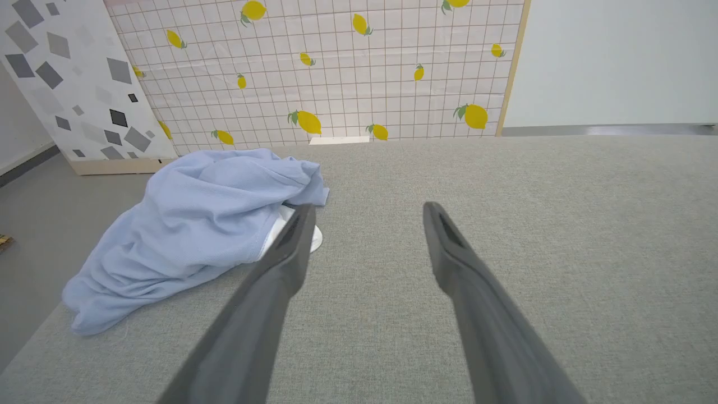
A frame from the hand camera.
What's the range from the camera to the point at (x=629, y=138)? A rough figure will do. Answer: 45 centimeters
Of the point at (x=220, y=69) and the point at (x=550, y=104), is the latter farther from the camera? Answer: yes
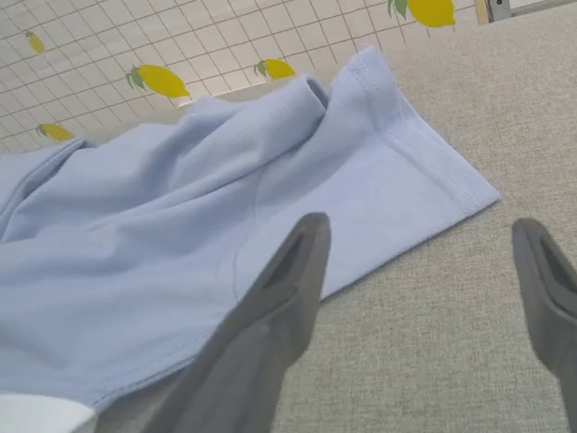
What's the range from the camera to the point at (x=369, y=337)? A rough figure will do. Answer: 19 centimeters
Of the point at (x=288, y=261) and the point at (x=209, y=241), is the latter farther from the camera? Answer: yes
